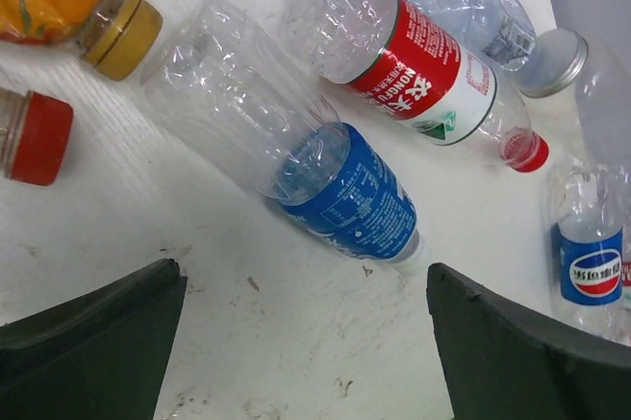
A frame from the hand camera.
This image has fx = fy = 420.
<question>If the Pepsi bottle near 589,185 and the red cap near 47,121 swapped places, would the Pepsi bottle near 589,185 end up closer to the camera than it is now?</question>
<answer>Yes</answer>
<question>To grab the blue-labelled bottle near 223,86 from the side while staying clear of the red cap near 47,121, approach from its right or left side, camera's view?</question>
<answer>Right</answer>
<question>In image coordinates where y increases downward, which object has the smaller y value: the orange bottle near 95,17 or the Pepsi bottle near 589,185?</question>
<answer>The orange bottle</answer>
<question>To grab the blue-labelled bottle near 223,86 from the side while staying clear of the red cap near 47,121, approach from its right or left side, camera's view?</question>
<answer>Right</answer>
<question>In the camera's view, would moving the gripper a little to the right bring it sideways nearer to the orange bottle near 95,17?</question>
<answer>No</answer>
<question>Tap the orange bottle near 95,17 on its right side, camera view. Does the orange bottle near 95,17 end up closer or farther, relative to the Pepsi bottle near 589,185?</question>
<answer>Farther</answer>
